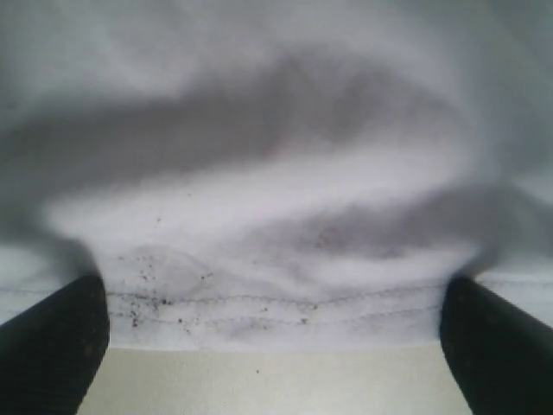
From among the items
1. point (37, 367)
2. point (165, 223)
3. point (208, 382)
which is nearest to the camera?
point (37, 367)

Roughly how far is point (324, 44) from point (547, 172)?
6.3 cm

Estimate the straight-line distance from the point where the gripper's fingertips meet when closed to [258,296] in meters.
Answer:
0.005

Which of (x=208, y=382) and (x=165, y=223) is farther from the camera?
(x=208, y=382)

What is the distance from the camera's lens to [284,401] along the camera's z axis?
13.7 centimetres

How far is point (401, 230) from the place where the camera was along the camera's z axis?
4.44 inches

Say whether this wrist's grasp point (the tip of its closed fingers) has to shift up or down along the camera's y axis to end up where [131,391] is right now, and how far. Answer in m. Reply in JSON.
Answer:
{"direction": "down", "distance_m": 0.031}

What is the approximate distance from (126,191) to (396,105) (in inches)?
2.67

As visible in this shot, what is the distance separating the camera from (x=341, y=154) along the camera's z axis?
0.337 ft

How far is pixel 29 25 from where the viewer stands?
0.094 m

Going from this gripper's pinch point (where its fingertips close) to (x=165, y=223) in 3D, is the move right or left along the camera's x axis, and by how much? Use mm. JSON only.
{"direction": "left", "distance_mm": 28}

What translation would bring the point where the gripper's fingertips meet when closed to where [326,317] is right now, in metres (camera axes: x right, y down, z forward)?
(0.015, 0.004, 0.003)

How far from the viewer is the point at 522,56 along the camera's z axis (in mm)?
96

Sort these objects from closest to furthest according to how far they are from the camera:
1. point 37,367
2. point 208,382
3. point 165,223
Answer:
point 37,367 < point 165,223 < point 208,382

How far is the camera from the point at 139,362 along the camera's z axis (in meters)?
0.131

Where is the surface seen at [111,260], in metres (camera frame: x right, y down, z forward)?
(-0.045, 0.019, 0.118)

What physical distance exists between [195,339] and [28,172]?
0.064m

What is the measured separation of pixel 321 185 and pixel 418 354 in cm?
6.4

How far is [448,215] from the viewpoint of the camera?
111 millimetres

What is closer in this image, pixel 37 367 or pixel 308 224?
pixel 37 367

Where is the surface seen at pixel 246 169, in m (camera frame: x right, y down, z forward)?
(-0.007, -0.005, 0.103)

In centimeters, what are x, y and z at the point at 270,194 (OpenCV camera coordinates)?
(-0.1, 0.1, 10.7)

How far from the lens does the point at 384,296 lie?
122 millimetres

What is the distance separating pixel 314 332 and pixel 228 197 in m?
0.049

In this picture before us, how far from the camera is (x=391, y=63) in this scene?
0.319 feet

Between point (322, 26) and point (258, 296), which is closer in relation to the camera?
point (322, 26)

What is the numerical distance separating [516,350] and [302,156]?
0.201 ft
